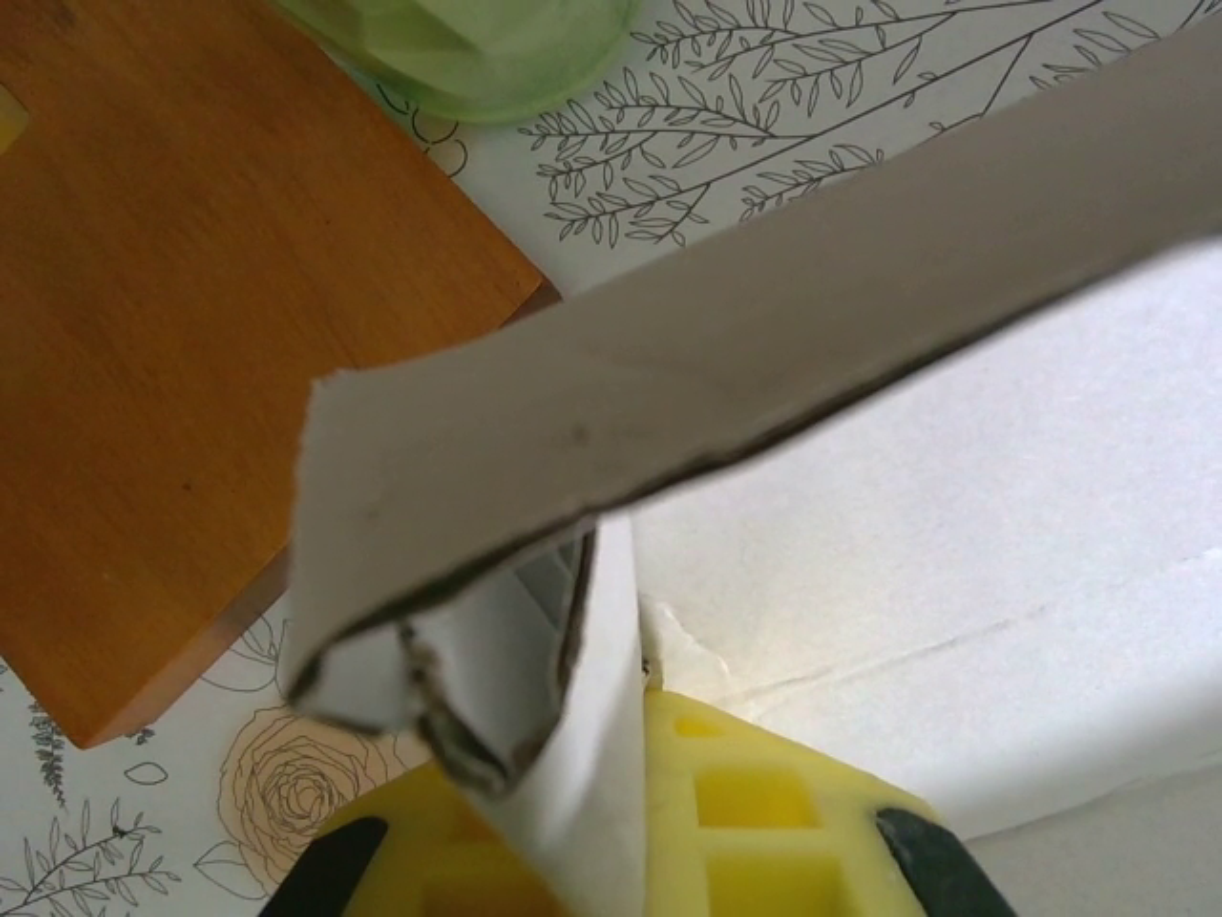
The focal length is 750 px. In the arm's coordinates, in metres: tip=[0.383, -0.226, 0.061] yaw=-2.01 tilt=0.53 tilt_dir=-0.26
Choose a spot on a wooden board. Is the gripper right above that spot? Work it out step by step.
Wooden board: at (226, 234)
Where the gripper would land: (649, 682)
Error right in the picture ≈ -0.073 m
Error up in the picture ≈ 0.078 m
Picture right, in the arm's axes = (cos(yaw), sin(yaw)) = (cos(-2.01), sin(-2.01)) = (-0.425, -0.905)
Picture up, in the arm's axes = (-sin(yaw), cos(yaw)) = (0.905, -0.425)
Move = error right × picture right + error up × picture up = -0.073 × (-0.425, -0.905) + 0.078 × (0.905, -0.425) = (0.102, 0.033) m
Target = tip + move = (0.383, -0.226) + (0.102, 0.033) = (0.485, -0.193) m
Distance to move = √(0.102² + 0.033²) = 0.107 m
Lined up (within 0.02 m)? 0.107 ≥ 0.02, so no
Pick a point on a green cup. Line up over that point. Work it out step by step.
Green cup: at (468, 58)
Where the gripper would land: (649, 682)
Error right in the picture ≈ -0.024 m
Error up in the picture ≈ 0.097 m
Picture right, in the arm's axes = (cos(yaw), sin(yaw)) = (cos(-2.01), sin(-2.01)) = (-0.425, -0.905)
Picture up, in the arm's axes = (-sin(yaw), cos(yaw)) = (0.905, -0.425)
Move = error right × picture right + error up × picture up = -0.024 × (-0.425, -0.905) + 0.097 × (0.905, -0.425) = (0.098, -0.020) m
Target = tip + move = (0.383, -0.226) + (0.098, -0.020) = (0.481, -0.246) m
Distance to move = √(0.098² + (-0.020)²) = 0.100 m
Lined up before moving (within 0.02 m)? 0.100 ≥ 0.02, so no
